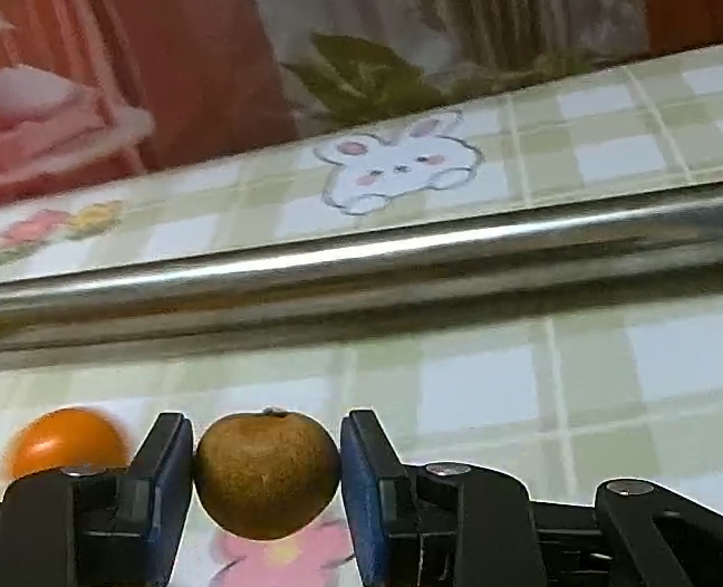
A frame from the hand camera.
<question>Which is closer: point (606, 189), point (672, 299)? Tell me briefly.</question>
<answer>Comparing point (606, 189) and point (672, 299), the smaller distance from the camera belongs to point (672, 299).</answer>
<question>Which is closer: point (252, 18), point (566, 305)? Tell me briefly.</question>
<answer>Comparing point (252, 18) and point (566, 305), the smaller distance from the camera belongs to point (566, 305).</answer>
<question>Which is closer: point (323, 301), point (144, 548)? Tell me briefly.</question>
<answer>Comparing point (323, 301) and point (144, 548), the smaller distance from the camera belongs to point (144, 548).</answer>
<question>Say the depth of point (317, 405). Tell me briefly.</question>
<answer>In this image, the depth of point (317, 405) is roughly 26.9 cm.</answer>
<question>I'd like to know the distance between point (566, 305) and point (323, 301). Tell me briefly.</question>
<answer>The distance from point (566, 305) to point (323, 301) is 8.2 cm.</answer>
